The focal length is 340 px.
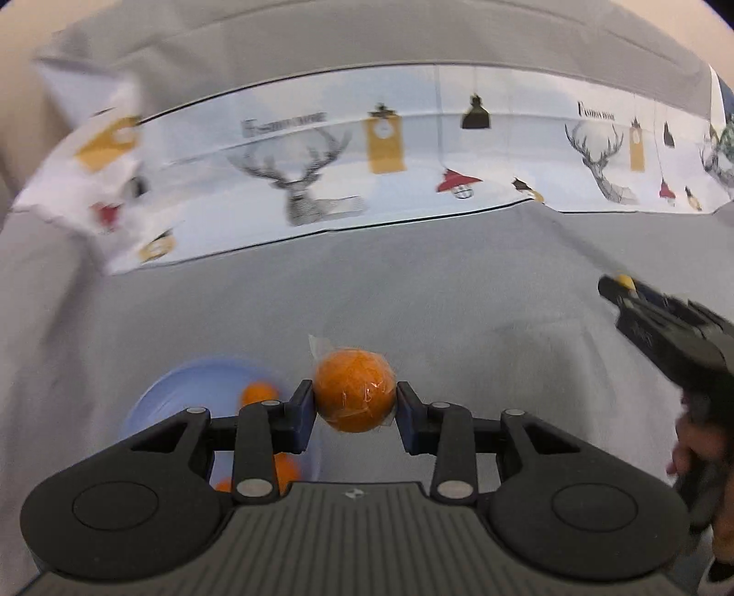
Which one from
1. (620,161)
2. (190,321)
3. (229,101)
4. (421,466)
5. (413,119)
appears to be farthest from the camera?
(620,161)

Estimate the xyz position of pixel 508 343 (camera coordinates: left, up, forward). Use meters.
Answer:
(-0.163, -0.040, 0.345)

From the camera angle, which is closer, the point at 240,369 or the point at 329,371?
the point at 329,371

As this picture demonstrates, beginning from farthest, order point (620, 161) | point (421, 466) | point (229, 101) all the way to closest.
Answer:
1. point (620, 161)
2. point (229, 101)
3. point (421, 466)

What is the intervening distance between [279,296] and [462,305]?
21.3 cm

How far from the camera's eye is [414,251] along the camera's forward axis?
432mm

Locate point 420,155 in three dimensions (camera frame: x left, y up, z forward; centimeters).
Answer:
(-10.7, 25.8, 53.5)

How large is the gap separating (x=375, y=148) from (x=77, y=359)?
53.0 centimetres

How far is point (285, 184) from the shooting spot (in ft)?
1.71

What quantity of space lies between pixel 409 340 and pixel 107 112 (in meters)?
0.53

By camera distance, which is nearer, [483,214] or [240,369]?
[240,369]

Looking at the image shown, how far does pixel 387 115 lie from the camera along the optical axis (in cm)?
48.3

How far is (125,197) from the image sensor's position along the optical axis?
437 millimetres

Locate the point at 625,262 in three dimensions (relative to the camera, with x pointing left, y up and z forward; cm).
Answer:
(-41.6, 7.0, 40.7)

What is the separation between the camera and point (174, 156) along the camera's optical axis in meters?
0.45

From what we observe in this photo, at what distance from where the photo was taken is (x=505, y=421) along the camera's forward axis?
8.8 centimetres

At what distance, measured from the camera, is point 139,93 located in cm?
35.6

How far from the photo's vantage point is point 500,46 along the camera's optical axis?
40.9cm

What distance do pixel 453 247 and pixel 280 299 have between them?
0.23 meters

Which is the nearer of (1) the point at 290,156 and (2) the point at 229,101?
(2) the point at 229,101

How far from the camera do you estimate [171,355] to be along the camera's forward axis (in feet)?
1.12

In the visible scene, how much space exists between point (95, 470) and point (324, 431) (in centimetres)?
25.6

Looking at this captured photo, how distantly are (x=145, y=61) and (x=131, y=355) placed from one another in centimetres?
43.4
